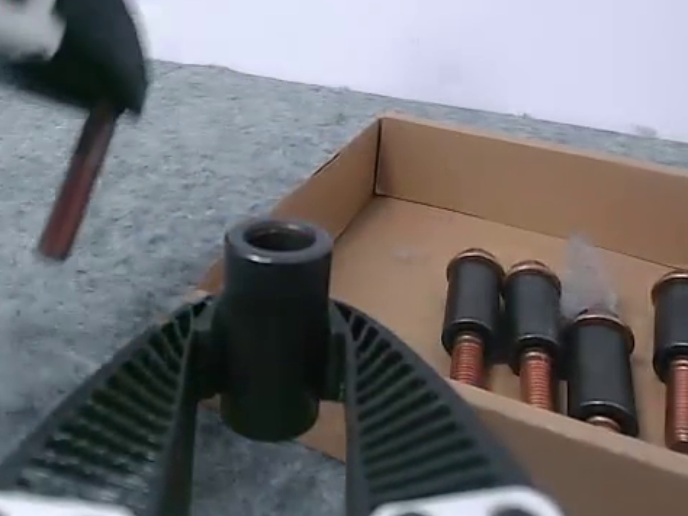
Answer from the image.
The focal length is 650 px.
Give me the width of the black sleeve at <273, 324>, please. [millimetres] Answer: Somewhere near 20 mm.
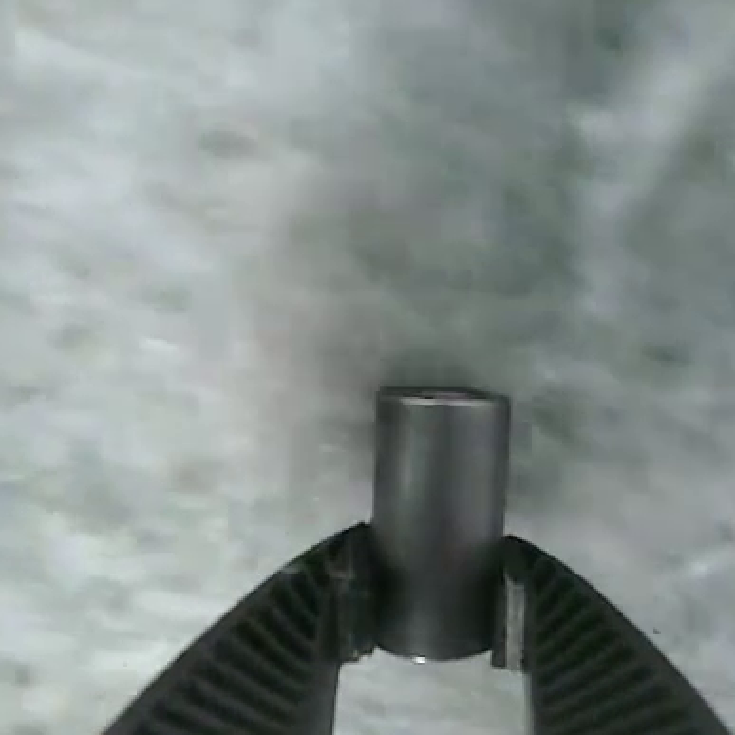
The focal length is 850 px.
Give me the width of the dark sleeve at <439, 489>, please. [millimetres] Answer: Somewhere near 18 mm.
